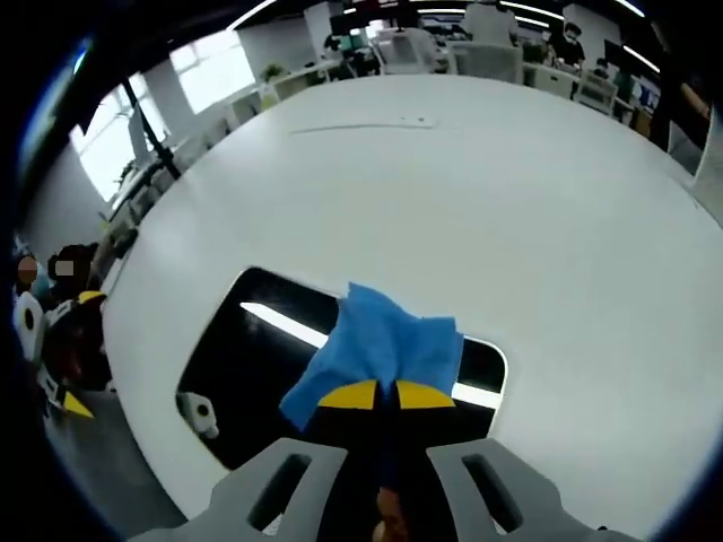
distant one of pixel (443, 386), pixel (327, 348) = pixel (327, 348)
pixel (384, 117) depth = 36.8 centimeters
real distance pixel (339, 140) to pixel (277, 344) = 32.5 centimeters
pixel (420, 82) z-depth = 54.2 centimeters
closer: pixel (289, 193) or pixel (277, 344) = pixel (277, 344)
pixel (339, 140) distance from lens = 33.7 centimeters
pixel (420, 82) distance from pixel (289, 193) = 61.4 centimeters
